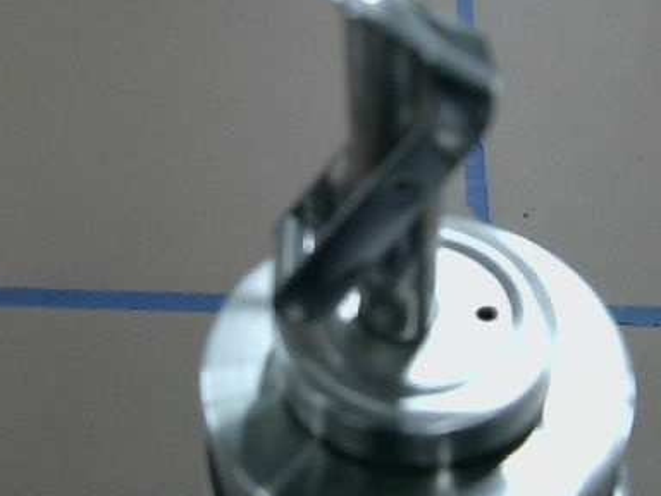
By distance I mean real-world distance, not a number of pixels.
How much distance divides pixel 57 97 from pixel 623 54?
1.035 feet

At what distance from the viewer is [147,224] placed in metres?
0.357

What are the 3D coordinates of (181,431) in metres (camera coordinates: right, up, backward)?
(-0.052, -0.064, -0.280)

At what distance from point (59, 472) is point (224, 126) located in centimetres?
19.8

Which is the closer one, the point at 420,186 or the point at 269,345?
the point at 420,186

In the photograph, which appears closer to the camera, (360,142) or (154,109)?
(360,142)

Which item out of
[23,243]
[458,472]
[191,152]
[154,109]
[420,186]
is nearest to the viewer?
[420,186]

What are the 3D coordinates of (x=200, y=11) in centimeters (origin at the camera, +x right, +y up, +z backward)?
(-8.1, 14.8, -49.7)

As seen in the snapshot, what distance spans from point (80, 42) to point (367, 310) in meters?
0.405

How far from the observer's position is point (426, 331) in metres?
0.125

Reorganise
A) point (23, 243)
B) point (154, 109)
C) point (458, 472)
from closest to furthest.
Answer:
point (458, 472) → point (23, 243) → point (154, 109)

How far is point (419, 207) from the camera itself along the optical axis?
0.339ft

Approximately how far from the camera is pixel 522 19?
0.478 m

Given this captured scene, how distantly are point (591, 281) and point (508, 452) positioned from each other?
216 millimetres

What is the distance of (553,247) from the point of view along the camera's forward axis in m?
0.339

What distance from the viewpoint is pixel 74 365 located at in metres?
0.303

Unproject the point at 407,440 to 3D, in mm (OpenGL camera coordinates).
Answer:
(11, -29, -119)

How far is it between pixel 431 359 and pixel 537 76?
344 mm

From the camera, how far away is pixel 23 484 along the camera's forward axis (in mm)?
268

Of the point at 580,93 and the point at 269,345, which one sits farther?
the point at 580,93

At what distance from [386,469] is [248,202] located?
25.4 cm

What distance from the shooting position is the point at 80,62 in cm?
45.7

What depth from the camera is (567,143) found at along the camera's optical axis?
0.389 metres
